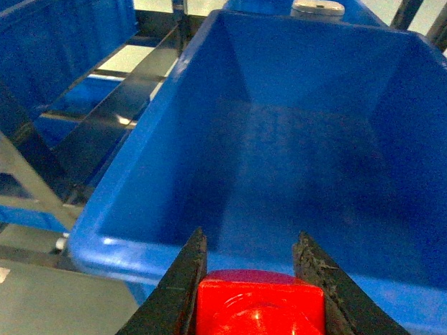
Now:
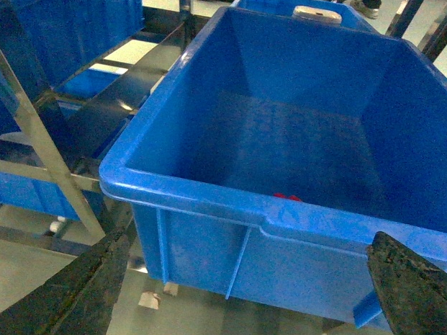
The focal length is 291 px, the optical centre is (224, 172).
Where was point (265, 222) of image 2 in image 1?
hidden
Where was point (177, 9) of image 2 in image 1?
[170, 10]
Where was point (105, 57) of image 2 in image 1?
[99, 67]
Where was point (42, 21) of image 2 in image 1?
[25, 42]
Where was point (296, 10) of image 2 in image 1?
[295, 4]
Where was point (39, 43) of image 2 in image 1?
[24, 65]
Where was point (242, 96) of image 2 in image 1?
[242, 102]
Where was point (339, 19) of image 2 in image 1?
[341, 10]
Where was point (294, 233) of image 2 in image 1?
hidden
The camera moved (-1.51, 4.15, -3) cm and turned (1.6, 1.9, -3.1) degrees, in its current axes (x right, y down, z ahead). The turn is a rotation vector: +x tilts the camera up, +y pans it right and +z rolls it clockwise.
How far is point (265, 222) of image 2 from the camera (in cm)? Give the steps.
Match in image 1: hidden, so can't triangulate
Estimated depth ≈ 18.0 cm
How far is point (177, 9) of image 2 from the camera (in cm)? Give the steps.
Match in image 1: (170, 10)
Lens distortion: small
Corrected for the turn = (170, 10) rotated by (-1.6, -1.9, 3.1) degrees = (169, 17)
Disparity in x = 169 - 177 = -8 px, too small to triangulate
Estimated depth ≈ 93.6 cm
